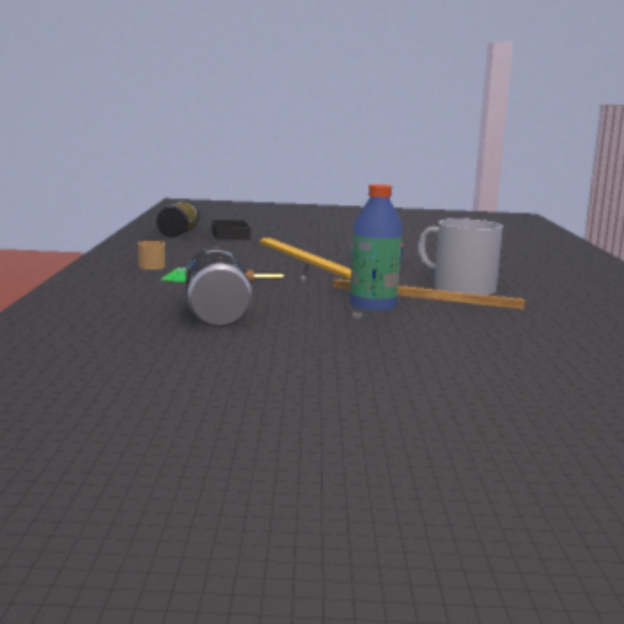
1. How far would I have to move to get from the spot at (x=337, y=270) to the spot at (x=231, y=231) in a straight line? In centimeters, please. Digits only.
31.0
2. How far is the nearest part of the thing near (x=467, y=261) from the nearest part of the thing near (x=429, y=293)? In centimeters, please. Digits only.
3.3
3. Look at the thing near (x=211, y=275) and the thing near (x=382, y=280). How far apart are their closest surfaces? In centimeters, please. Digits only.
14.1
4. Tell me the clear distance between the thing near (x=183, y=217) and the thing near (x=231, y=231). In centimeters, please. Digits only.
2.7
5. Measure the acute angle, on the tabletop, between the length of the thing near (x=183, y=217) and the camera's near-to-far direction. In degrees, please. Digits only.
7
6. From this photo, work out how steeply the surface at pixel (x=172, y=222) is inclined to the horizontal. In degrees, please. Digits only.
90
